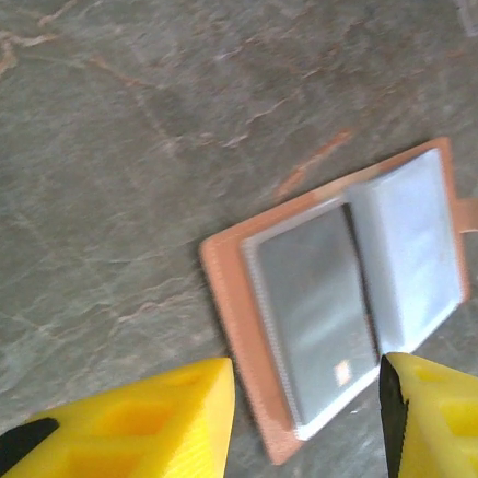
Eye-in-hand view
finger-to-pale grey-blue card at <410, 248> gap	0.137 m
finger-to-dark card at <312, 314> gap	0.088 m
